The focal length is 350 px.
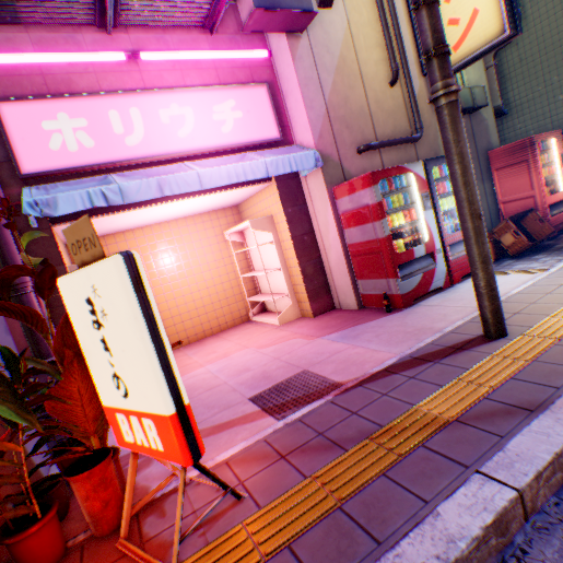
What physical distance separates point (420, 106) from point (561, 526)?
7008mm

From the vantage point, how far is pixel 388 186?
5368mm

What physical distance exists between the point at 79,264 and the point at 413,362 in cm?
301

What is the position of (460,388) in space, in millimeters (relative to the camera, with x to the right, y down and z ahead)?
(1422, 851, 2770)

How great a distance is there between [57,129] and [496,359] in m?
5.54

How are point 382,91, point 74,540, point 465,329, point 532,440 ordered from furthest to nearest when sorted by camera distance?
point 382,91
point 465,329
point 74,540
point 532,440

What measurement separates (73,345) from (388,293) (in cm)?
426

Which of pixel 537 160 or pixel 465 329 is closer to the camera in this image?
pixel 465 329

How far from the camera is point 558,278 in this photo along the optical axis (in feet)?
15.4

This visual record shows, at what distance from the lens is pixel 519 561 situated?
1.61 m

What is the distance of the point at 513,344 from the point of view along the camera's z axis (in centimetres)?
323

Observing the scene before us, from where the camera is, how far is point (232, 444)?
293 cm

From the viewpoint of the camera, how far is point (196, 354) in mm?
6147

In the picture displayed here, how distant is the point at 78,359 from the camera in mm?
2221

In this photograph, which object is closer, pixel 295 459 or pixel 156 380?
pixel 156 380

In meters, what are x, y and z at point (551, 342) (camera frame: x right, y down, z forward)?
(2.37, 0.54, 3.07)

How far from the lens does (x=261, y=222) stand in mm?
6371

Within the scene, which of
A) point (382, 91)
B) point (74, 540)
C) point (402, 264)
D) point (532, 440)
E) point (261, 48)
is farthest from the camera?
point (382, 91)

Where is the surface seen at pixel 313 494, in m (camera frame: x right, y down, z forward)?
(0.19, 1.29, 2.10)

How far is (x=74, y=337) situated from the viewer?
250 cm

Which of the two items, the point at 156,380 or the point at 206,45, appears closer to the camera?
the point at 156,380

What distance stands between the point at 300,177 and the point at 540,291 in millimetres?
4000

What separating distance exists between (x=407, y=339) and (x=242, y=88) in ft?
14.9
